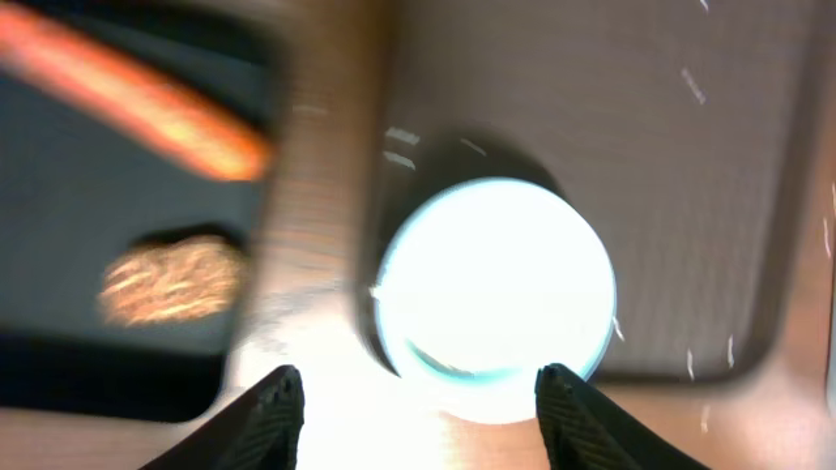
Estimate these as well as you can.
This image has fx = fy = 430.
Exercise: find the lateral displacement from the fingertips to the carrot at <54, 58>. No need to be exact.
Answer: 6 inches to the left
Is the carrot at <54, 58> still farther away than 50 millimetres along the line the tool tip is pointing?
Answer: yes
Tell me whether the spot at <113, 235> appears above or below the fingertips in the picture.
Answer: above
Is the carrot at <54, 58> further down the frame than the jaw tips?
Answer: no
